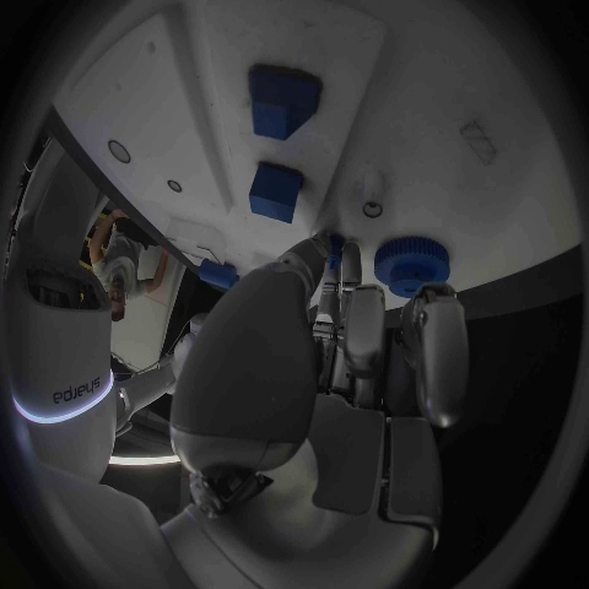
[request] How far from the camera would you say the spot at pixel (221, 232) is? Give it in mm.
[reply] 167 mm.
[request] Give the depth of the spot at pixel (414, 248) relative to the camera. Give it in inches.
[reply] 4 in.
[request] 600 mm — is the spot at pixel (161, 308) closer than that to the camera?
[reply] No.
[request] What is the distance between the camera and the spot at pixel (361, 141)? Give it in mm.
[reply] 56 mm.
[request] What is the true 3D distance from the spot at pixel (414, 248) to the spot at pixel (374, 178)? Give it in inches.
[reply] 2 in.
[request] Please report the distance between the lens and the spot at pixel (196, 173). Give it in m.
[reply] 0.08 m.
